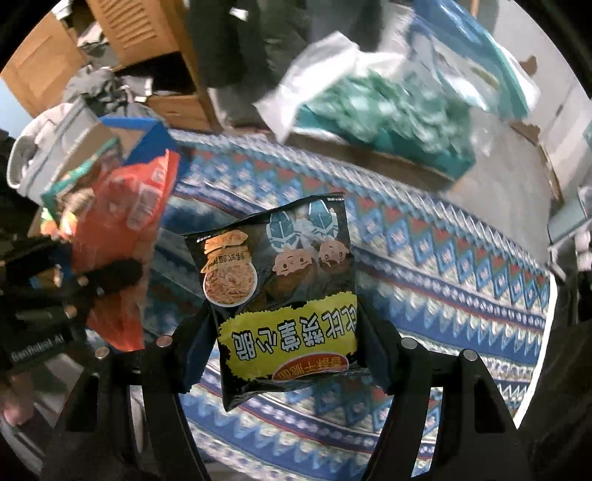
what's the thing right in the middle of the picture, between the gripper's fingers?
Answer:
a black snack packet
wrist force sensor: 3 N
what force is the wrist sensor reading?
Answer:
3 N
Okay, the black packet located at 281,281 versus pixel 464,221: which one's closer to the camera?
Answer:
The black packet located at 281,281 is nearer.
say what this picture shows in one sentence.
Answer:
a gripper holds a black and yellow snack packet over a blue patterned cloth in a cluttered room.
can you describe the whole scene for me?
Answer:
a black gripper is holding a dark snack packet with a yellow label above a blue patterned cloth. there's a red-orange packet and a blue box off to the left, and plastic bags with something green inside near the top. wooden cabinet doors and some dark clothes can be seen in the background.
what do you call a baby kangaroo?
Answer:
a joey
